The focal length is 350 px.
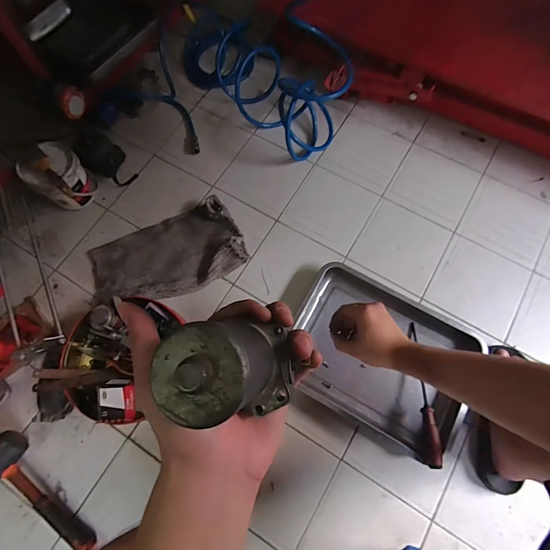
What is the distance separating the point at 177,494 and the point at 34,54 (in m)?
0.95

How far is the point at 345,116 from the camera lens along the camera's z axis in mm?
981

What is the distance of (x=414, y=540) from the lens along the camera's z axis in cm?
65.6

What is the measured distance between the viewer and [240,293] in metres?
0.82

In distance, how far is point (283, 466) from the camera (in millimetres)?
704

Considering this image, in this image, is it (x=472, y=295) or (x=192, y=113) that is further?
(x=192, y=113)

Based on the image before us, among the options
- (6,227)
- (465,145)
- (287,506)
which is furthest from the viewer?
(465,145)

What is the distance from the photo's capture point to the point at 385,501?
26.79 inches

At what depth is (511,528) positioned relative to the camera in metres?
0.66

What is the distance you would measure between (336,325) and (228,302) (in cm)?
33.1

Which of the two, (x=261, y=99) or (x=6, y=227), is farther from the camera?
(x=261, y=99)

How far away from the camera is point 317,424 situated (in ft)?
2.38

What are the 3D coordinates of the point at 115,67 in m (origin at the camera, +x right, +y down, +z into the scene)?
(-0.425, -0.554, 0.928)

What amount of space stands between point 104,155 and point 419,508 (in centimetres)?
106.3

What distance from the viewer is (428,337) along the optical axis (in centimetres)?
77.2

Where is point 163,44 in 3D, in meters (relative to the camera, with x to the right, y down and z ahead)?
(-0.326, -0.675, 1.017)

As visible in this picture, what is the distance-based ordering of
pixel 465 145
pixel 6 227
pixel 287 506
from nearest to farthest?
pixel 287 506 < pixel 6 227 < pixel 465 145

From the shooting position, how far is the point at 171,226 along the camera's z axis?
86.9 centimetres

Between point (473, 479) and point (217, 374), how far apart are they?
76.6 centimetres

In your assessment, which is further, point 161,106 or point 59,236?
point 161,106

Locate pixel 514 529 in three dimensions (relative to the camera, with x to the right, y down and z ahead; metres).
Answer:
(0.456, 0.483, 0.661)

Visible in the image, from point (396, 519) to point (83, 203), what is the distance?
1.00 metres

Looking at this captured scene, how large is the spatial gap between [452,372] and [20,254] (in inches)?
37.14
